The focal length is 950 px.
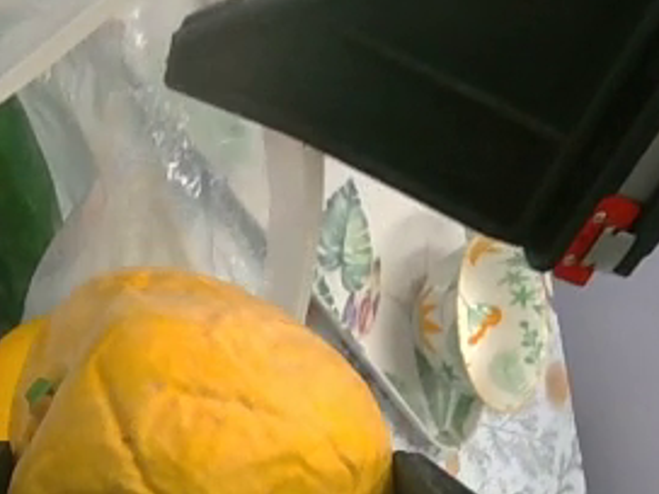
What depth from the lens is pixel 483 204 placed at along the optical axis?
201 mm

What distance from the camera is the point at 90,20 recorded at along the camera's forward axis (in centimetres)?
17.6

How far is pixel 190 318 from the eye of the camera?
0.128m

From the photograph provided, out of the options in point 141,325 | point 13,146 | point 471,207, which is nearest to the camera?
point 141,325

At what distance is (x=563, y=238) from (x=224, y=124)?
7.9 centimetres

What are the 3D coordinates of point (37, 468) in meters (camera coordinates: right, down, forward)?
(-0.037, 0.028, 0.117)

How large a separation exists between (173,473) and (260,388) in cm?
1.7

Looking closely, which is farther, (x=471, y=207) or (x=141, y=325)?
(x=471, y=207)

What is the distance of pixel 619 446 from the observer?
34.10 inches

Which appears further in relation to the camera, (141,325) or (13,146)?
(13,146)

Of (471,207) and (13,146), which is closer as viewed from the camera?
(471,207)

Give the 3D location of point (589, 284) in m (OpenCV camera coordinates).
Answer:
(0.222, 0.034, 0.854)

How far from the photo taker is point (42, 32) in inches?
6.93

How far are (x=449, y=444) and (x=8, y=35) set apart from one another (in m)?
0.535

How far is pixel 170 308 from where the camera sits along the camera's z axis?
0.129m

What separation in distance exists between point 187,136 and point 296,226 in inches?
1.37

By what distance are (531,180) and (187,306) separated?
0.092 metres

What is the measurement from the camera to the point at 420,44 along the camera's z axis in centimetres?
19.2

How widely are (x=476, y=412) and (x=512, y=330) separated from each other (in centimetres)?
6.3

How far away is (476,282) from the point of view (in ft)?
2.193

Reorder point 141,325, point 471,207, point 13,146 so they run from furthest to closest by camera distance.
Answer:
point 13,146
point 471,207
point 141,325

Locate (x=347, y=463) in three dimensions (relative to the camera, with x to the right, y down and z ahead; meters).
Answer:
(0.002, 0.029, 0.127)

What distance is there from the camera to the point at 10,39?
180 mm
